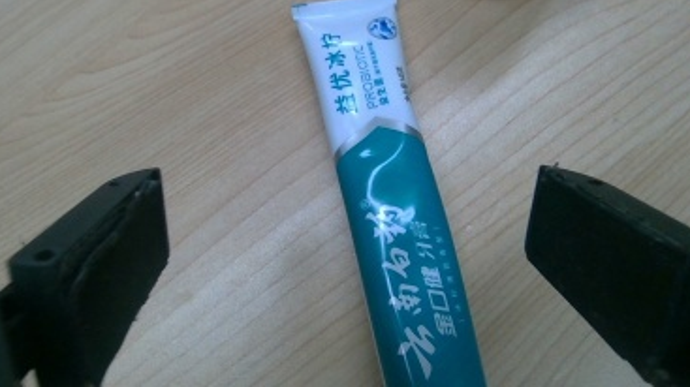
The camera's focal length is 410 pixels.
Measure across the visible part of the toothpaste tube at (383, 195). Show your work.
Actual span ≈ 3.2 cm
Edge pixels: (346, 205), (434, 184)
Span in pixels = √((434 − 346)² + (205 − 184)²) = 90 px
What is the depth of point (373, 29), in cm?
17.0
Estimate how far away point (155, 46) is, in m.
0.201
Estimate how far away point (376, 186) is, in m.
0.144
